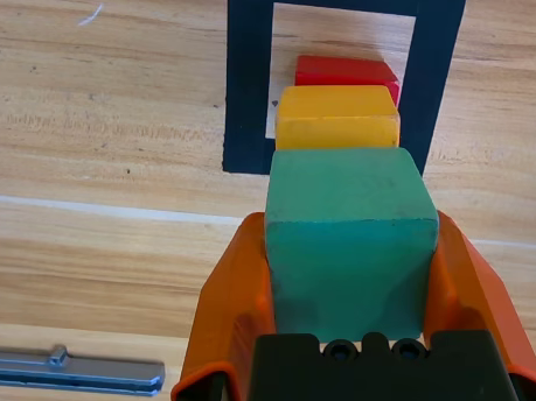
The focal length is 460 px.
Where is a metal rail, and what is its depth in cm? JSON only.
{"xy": [48, 368], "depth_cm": 28.4}
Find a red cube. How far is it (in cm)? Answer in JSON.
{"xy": [345, 72], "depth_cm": 18.6}
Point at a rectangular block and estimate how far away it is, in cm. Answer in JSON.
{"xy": [338, 119], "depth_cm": 13.7}
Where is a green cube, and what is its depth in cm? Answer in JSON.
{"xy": [345, 239], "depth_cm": 11.1}
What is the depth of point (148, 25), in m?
0.20
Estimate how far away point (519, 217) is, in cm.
24.9
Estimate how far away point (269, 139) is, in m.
0.23
